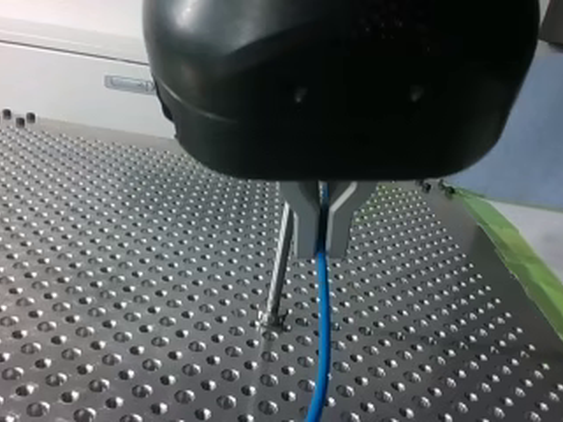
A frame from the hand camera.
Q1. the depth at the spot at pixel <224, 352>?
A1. 29 centimeters

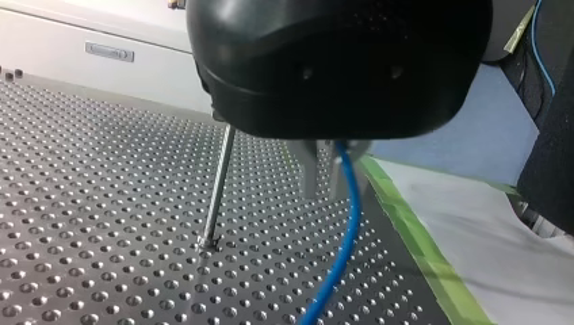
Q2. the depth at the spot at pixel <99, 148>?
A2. 46 centimeters

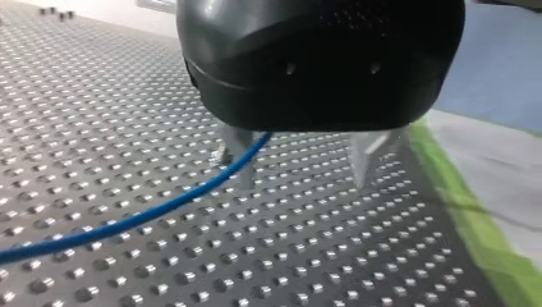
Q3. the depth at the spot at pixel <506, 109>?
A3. 82 centimeters

